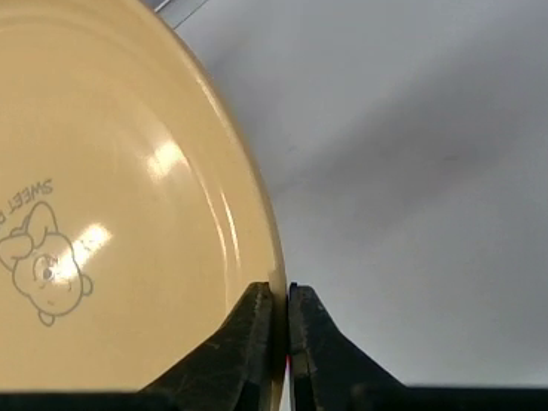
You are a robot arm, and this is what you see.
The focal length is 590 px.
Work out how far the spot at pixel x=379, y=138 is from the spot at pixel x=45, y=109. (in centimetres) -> 28.2 cm
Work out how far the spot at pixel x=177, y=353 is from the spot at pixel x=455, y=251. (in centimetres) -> 25.8 cm
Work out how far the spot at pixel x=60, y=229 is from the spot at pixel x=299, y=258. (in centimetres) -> 26.8 cm
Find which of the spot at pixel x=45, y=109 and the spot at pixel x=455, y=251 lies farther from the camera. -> That would be the spot at pixel x=455, y=251.
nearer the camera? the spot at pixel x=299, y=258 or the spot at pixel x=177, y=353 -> The spot at pixel x=177, y=353 is closer to the camera.
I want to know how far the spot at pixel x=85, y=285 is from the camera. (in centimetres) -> 19.2 cm from the camera.
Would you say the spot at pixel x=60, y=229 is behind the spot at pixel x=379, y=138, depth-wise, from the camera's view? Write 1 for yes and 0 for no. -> 0
